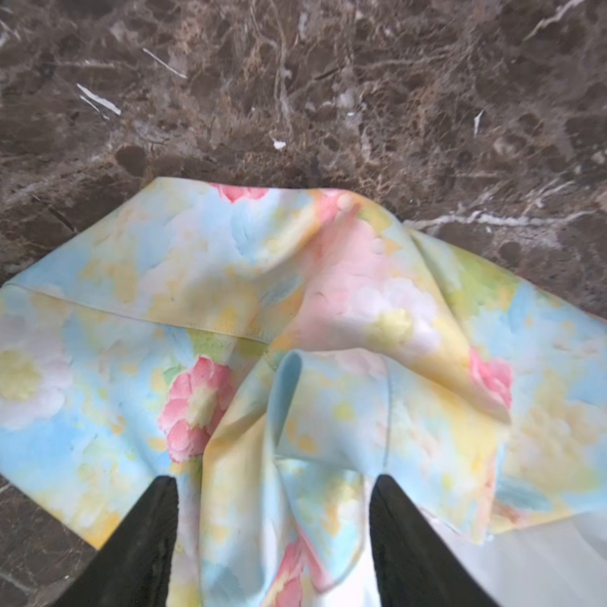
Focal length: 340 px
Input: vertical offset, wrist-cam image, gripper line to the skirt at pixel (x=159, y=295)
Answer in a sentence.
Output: That's 15 millimeters up, gripper frame.
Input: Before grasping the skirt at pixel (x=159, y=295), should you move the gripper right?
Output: No.
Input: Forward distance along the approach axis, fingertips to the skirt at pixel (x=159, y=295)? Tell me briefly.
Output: Looks like 94 millimeters.
